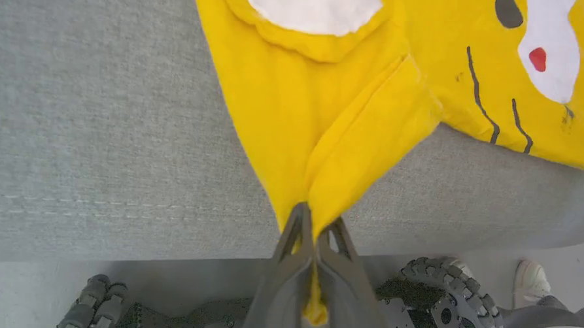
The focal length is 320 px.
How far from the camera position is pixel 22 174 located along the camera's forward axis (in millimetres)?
134

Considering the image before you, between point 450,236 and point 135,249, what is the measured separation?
0.227 m

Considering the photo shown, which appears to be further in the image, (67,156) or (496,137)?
(496,137)

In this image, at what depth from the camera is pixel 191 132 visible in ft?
0.502

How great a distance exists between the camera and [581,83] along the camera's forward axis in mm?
264

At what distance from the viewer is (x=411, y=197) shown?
0.222 m

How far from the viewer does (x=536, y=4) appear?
0.771 ft

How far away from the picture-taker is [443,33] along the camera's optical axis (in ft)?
0.635

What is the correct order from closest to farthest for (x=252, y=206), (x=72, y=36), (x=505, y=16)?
(x=72, y=36), (x=252, y=206), (x=505, y=16)

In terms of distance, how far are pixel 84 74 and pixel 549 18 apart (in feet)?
1.074

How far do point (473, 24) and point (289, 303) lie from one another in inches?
8.77

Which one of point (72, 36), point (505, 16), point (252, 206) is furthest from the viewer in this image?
point (505, 16)

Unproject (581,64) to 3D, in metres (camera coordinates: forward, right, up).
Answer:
(0.263, 0.265, 0.092)

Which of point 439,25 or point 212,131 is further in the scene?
point 439,25

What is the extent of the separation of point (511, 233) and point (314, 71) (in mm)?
273

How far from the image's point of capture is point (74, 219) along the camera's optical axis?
0.147 m

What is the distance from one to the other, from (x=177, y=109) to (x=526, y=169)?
0.934 ft

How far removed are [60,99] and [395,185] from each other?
182 mm

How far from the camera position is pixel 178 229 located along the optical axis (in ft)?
0.553

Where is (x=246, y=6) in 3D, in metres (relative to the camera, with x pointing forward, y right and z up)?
(0.136, -0.019, 0.065)

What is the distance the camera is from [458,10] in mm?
198

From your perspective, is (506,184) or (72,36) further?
(506,184)

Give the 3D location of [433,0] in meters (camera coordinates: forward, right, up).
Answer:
(0.187, 0.086, 0.100)
